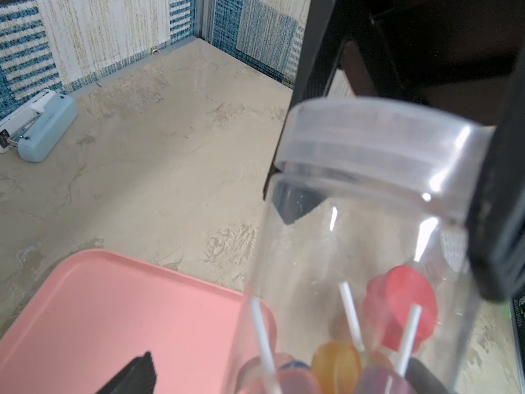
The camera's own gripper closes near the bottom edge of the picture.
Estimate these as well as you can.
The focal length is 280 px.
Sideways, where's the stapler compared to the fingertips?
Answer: 289 millimeters to the left
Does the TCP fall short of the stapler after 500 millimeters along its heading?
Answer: No
